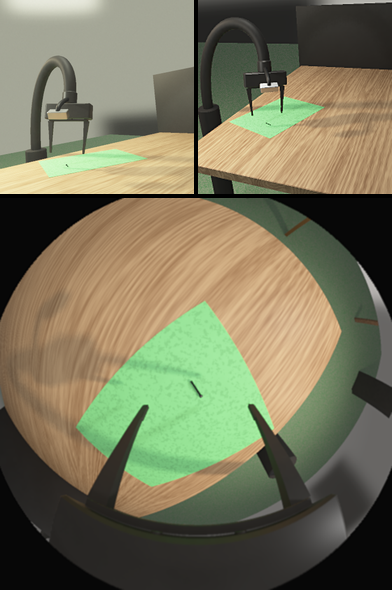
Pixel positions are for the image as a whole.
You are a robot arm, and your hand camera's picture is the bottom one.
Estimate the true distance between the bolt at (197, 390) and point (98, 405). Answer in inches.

6 inches

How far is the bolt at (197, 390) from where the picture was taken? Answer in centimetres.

16 centimetres

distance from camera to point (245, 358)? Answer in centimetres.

15 centimetres

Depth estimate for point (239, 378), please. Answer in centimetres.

16 centimetres

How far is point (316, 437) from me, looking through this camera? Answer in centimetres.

128 centimetres

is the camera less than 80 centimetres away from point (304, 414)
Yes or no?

no

